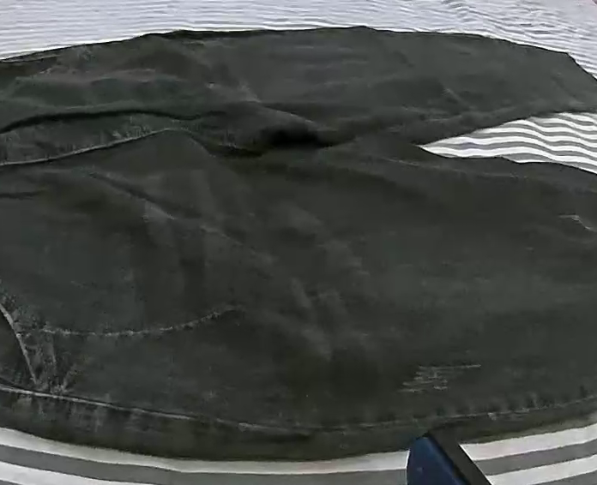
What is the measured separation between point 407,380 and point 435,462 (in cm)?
16.5

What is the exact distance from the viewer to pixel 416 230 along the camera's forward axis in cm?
34.9

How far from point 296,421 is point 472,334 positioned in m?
0.120

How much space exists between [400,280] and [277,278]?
0.076 m

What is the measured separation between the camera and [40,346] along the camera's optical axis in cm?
23.2

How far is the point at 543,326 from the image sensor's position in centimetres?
30.5

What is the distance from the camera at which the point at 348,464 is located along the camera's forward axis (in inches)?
9.19

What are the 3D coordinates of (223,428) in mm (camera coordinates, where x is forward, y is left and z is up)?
(228, 32, -85)

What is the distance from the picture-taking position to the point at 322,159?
1.262ft

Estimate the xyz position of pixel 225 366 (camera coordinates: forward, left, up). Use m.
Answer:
(0.252, 0.035, -0.061)

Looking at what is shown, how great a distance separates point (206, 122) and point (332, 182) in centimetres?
10.2

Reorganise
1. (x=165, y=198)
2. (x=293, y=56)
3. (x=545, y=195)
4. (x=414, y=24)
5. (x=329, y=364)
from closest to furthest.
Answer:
(x=329, y=364) < (x=165, y=198) < (x=545, y=195) < (x=293, y=56) < (x=414, y=24)

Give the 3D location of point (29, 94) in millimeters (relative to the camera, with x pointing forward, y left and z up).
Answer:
(401, 226, 133)

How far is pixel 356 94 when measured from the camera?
462 millimetres

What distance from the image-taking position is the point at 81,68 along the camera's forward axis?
0.447 m

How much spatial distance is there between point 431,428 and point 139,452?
0.143 meters

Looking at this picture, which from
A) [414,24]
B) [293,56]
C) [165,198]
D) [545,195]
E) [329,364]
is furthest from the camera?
[414,24]

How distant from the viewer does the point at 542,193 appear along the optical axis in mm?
397

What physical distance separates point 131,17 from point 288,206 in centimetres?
38.5

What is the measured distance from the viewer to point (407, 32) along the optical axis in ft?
2.013

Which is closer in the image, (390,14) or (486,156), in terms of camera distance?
(486,156)

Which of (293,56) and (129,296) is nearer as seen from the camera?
(129,296)

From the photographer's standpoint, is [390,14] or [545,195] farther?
[390,14]
